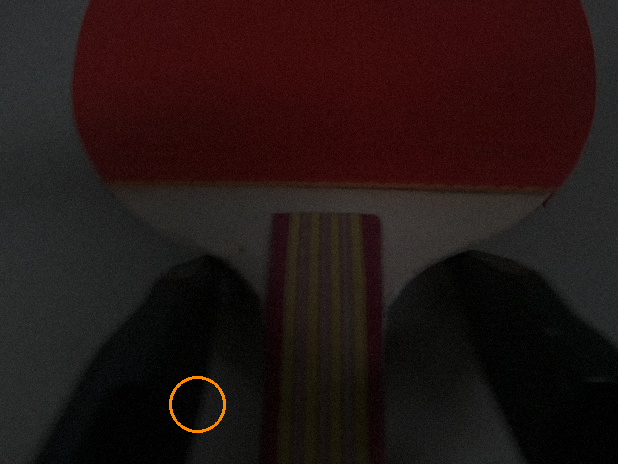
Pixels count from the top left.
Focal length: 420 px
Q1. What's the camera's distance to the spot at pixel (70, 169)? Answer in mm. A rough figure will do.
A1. 116 millimeters

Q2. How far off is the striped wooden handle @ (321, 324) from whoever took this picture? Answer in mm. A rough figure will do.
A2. 78 millimeters

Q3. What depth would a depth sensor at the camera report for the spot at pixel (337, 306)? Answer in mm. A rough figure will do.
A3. 80 millimeters

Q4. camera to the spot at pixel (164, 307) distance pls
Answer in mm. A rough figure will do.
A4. 68 millimeters

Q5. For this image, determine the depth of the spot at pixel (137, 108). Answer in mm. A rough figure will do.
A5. 100 millimeters

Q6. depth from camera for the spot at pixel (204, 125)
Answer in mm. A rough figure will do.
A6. 99 millimeters

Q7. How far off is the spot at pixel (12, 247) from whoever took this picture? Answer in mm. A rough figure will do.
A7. 111 millimeters

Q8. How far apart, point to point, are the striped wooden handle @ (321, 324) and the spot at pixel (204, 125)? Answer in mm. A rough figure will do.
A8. 56 millimeters

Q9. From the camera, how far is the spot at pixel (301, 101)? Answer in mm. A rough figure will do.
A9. 100 millimeters

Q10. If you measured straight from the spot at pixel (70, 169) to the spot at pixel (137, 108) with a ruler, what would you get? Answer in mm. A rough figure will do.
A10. 33 millimeters

